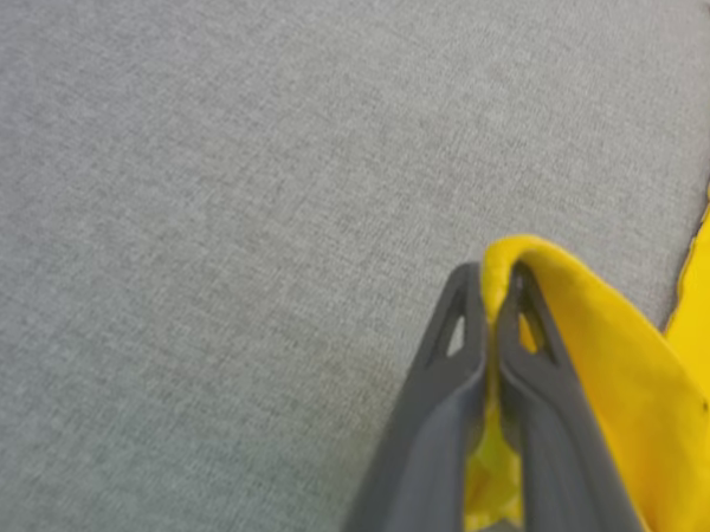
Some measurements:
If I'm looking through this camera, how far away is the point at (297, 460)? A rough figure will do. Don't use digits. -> fifteen centimetres
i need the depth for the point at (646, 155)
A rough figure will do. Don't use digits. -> twenty-two centimetres
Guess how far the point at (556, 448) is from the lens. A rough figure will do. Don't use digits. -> seven centimetres
